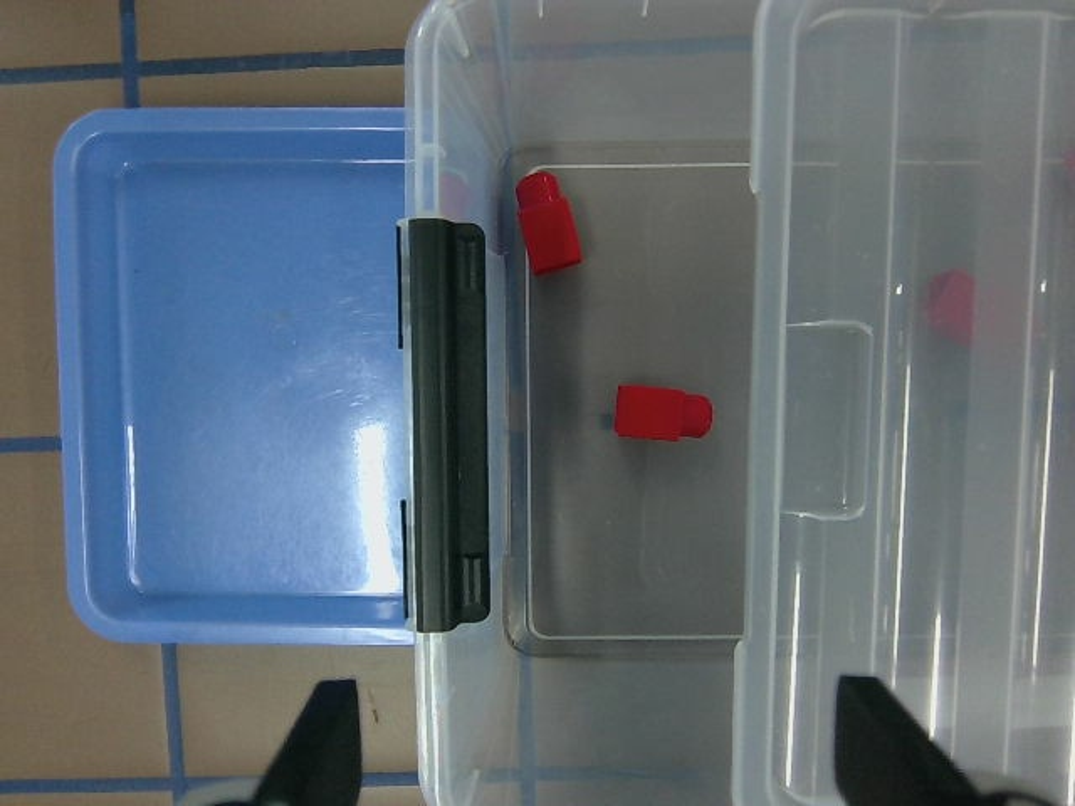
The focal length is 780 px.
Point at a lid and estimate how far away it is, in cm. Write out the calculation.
Pixel: (232, 361)
Endpoints: (228, 110), (236, 640)
Apparent span = sqrt((236 - 228)**2 + (640 - 110)**2) = 530 px
Actual span ~ 33.5 cm
Depth = focal length * actual span / apparent span = 780 * 33.5 / 530 = 49.3 cm
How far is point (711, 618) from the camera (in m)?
0.507
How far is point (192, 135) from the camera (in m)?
0.481
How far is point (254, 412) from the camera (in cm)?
51.1
